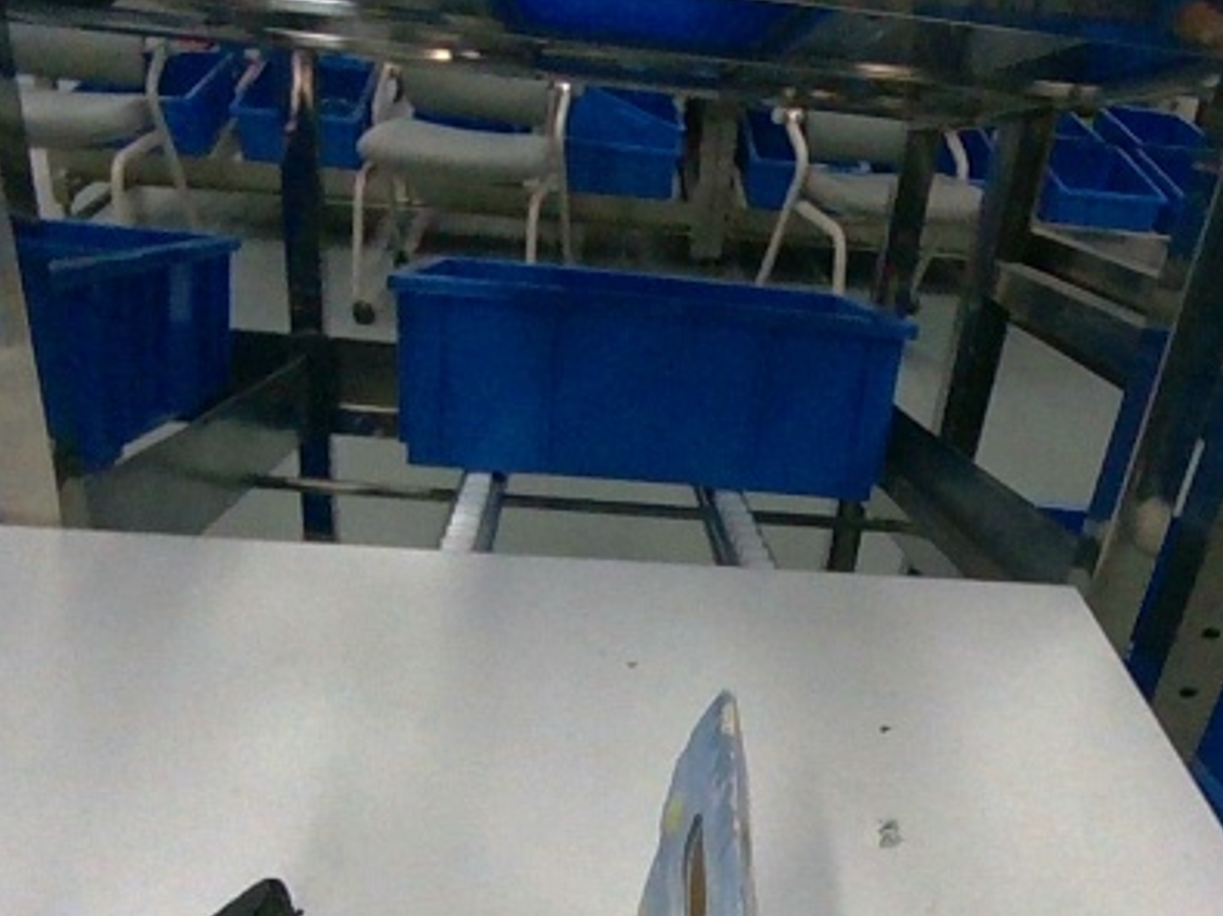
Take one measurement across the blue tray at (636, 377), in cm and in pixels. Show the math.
Real span ≈ 43.8 cm
Endpoints: (400, 358), (890, 399)
Apparent span = √((890 − 400)² + (399 − 358)²) = 492 px
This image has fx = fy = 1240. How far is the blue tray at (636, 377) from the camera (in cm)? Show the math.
Distance from the camera = focal length × real span / apparent span = 1240 × 43.8 / 492 = 110.4 cm
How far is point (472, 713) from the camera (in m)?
0.600
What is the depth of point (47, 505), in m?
0.700
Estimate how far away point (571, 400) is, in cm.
111.5
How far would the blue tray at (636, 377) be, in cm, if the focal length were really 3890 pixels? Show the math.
Distance from the camera = focal length × real span / apparent span = 3890 × 43.8 / 492 = 346.3 cm
